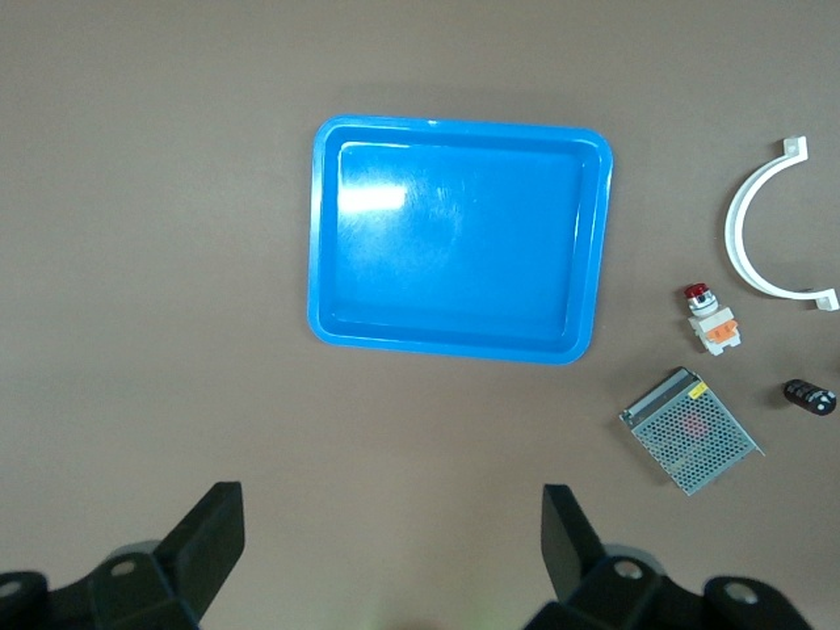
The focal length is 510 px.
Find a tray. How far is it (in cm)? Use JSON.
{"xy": [456, 236], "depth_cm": 60.7}
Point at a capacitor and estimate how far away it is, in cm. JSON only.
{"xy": [809, 397], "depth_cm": 56.3}
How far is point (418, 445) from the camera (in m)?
0.654
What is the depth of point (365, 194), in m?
0.606
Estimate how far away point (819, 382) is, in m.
0.605
